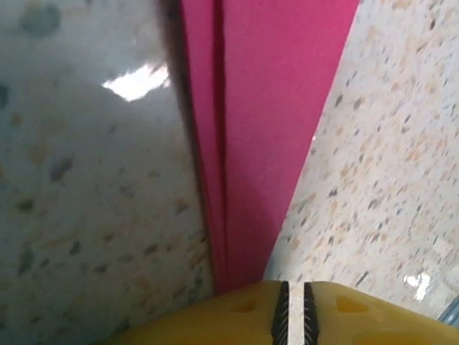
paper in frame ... yes
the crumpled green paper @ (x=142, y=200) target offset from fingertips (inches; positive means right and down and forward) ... not in frame
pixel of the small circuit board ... no small circuit board in view
